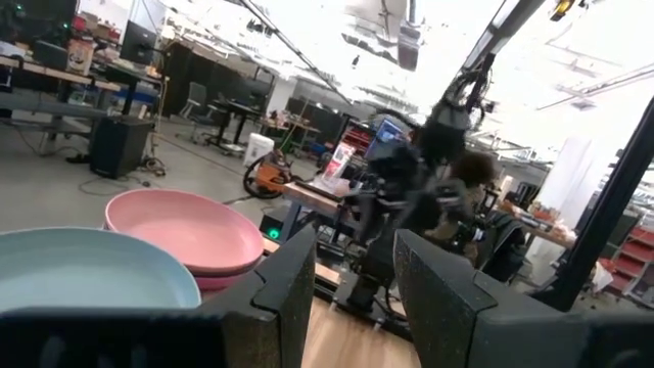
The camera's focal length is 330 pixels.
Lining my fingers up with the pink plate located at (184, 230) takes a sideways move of 223 mm to the left.
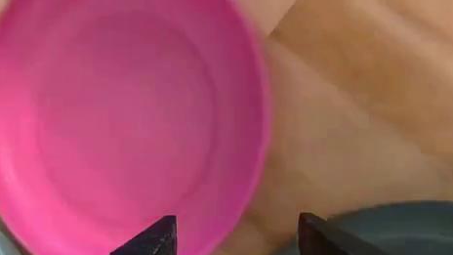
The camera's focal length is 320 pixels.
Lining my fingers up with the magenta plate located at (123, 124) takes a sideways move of 66 mm to the left.
